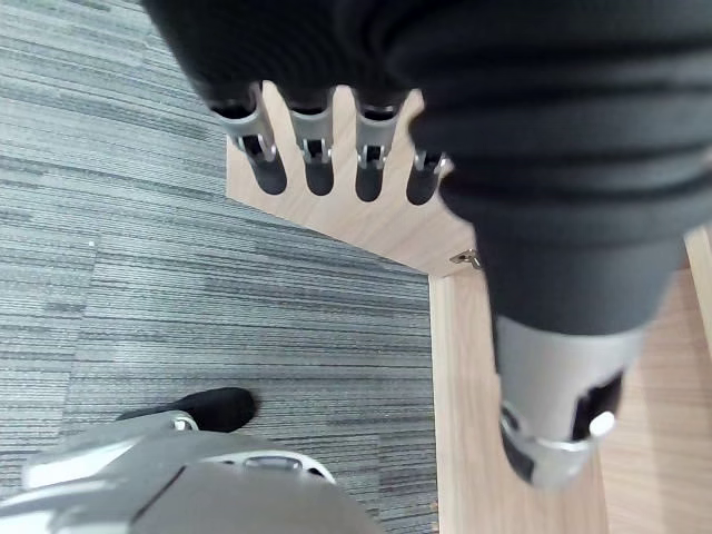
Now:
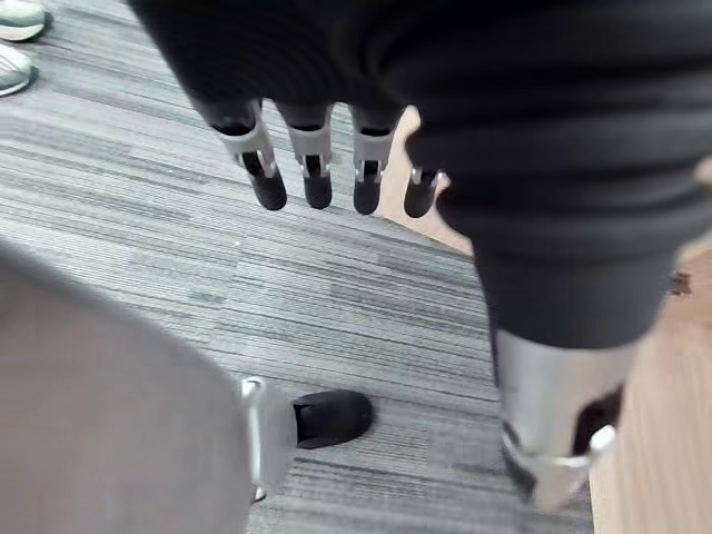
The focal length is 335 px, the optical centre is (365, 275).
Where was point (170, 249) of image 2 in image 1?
[13, 258]
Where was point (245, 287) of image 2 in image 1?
[107, 291]
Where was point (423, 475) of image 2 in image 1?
[301, 436]
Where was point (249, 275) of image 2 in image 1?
[110, 277]
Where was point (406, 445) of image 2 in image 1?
[286, 415]
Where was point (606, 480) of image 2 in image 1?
[446, 414]
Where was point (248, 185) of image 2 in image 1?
[96, 172]
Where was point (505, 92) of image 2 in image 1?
on the gripper
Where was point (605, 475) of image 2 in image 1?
[446, 411]
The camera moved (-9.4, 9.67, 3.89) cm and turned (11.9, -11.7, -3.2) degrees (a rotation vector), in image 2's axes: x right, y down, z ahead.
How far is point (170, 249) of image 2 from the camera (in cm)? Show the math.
Same point in image 1: (13, 258)
Lens distortion: small
With the camera's turn undone = (13, 258) rotated by (-11.9, 11.7, 3.2) degrees = (131, 310)
Shift in y = 310 - 249 = 61 px
Pixels from centre = 310 - 275 = 35 px
Depth = (focal length * move down - pixels from centre * move ahead) / shift = (335 * 9.67 - 35 * 3.89) / 61 = (3239.45 - 136.15) / 61 = 3103.3 / 61 = 50.9 cm
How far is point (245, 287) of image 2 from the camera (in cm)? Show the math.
Same point in image 1: (107, 291)
Lens distortion: small
With the camera's turn undone = (107, 291) rotated by (-11.9, 11.7, 3.2) degrees = (195, 345)
Shift in y = 345 - 287 = 58 px
Pixels from centre = 345 - 275 = 70 px
Depth = (focal length * move down - pixels from centre * move ahead) / shift = (335 * 9.67 - 70 * 3.89) / 58 = (3239.45 - 272.3) / 58 = 2967.15 / 58 = 51.2 cm
